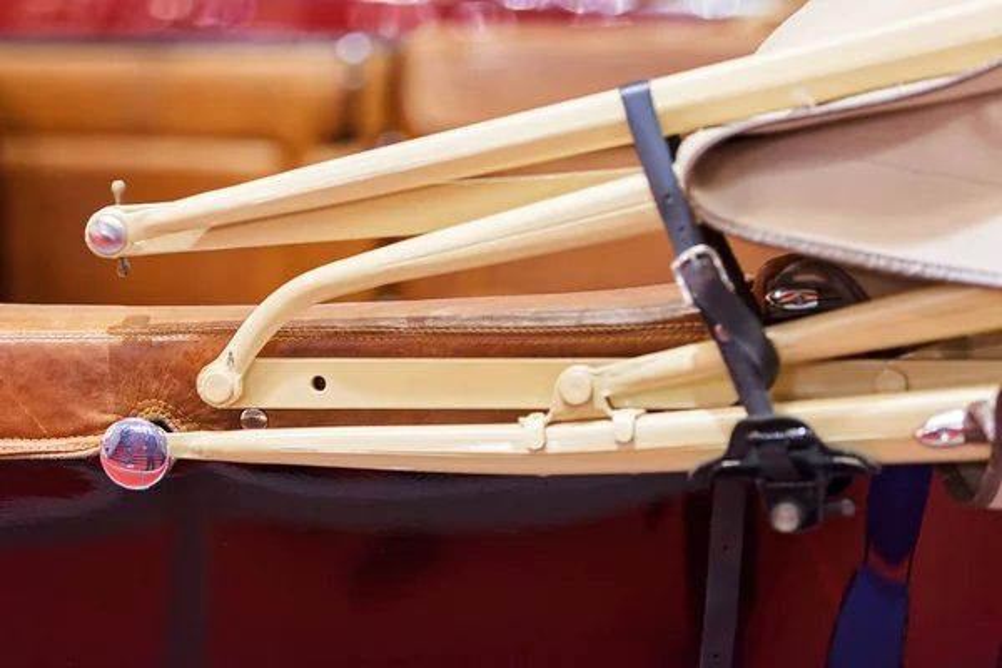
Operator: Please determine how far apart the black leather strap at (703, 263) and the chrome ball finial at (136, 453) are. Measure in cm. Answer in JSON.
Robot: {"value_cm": 31.6}
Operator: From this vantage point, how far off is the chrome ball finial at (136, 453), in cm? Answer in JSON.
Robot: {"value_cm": 87.2}
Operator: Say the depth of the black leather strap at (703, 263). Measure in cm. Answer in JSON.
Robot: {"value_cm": 79.0}
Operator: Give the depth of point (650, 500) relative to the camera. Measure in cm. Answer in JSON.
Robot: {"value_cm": 88.9}
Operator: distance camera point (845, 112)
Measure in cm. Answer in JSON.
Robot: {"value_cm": 78.4}
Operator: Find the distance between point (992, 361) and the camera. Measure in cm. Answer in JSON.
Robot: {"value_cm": 83.3}
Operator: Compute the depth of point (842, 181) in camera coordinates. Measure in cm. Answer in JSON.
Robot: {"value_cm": 79.4}
